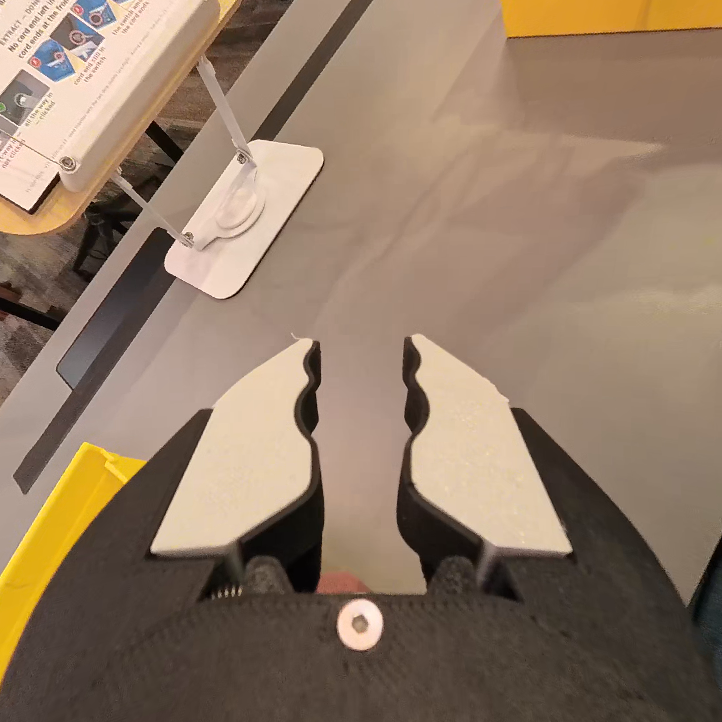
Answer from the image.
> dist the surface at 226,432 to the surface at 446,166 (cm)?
Approximately 38.4 centimetres.
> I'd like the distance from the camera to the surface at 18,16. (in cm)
Approximately 30.2 centimetres.
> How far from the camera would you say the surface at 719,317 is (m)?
Approximately 0.239 metres.
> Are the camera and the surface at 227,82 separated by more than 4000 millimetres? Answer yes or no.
No.
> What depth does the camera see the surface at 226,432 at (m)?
Approximately 0.085 metres.
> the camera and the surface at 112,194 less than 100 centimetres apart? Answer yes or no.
No.
